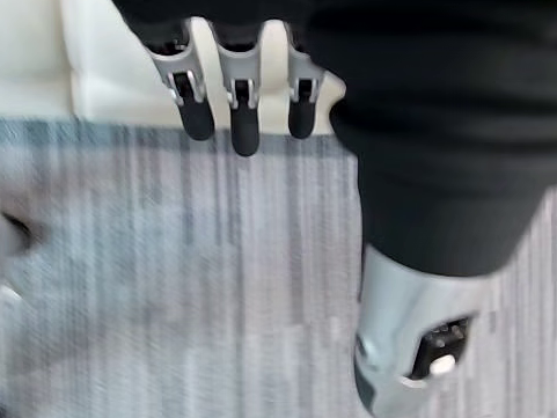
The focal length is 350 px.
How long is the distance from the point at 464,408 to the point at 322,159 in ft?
2.564

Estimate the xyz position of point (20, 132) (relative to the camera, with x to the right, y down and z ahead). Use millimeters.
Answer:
(-380, -113, 524)

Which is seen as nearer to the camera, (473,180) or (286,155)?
(473,180)

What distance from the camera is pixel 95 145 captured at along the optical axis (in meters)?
0.568

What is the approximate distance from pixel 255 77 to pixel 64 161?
50.5 centimetres

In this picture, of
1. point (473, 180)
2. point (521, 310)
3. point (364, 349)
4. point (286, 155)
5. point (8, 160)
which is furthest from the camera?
point (521, 310)

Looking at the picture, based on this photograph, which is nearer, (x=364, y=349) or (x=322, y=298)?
(x=364, y=349)

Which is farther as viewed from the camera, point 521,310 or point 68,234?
point 521,310

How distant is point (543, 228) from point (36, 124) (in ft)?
4.647

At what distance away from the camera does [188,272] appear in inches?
24.81

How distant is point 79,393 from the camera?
0.558 meters

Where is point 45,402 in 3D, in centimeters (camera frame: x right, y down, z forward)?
(-35.3, 29.3, 54.0)

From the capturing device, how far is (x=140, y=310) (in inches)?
23.51

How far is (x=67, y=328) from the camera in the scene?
552 millimetres

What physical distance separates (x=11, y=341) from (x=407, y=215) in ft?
2.121

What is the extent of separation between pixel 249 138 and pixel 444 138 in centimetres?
14.2

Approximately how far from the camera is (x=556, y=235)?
47.61 inches

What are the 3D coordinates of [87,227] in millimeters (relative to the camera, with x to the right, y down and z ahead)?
(-303, 29, 563)

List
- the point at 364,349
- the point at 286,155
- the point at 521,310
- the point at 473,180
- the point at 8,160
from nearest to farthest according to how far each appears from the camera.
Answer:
the point at 473,180, the point at 364,349, the point at 8,160, the point at 286,155, the point at 521,310

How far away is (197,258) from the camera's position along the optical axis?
638 mm

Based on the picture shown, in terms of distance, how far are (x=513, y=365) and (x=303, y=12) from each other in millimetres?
1331

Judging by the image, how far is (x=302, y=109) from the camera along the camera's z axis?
0.565 ft

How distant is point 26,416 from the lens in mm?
529
